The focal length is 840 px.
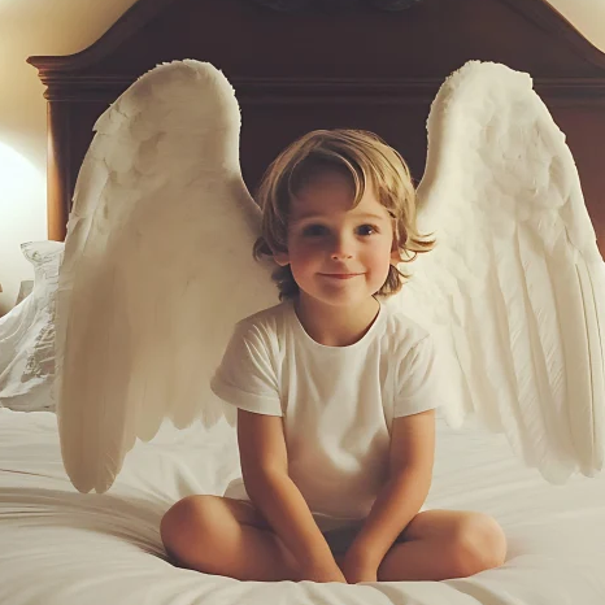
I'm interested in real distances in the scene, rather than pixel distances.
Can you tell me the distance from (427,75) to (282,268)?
1.40m

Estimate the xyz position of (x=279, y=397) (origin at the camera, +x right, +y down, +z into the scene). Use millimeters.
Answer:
(-27, 118, 1048)

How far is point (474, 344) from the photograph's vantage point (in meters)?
1.25

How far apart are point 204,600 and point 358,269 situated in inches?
16.1

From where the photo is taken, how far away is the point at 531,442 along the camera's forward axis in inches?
45.9

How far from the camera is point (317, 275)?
1001 mm

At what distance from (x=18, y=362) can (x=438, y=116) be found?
1255mm

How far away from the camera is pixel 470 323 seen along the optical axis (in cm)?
126

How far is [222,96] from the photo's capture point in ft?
3.67

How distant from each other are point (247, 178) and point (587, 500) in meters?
1.42

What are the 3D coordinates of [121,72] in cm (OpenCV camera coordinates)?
(-51, -65, 239)

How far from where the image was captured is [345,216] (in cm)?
99

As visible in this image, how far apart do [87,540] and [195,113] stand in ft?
1.83

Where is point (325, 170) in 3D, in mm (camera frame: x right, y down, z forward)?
(28, -158, 1006)

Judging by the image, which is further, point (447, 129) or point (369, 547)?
point (447, 129)

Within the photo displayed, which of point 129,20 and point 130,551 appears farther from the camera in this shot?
point 129,20

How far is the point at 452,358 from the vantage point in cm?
127

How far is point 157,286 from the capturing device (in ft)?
3.96

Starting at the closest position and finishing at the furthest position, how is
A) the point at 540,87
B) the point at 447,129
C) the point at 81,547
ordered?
the point at 81,547
the point at 447,129
the point at 540,87

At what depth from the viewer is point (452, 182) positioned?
1.18 meters

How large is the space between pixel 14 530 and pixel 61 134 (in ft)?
5.29

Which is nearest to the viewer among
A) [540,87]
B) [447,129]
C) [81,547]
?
[81,547]

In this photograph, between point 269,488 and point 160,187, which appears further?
point 160,187
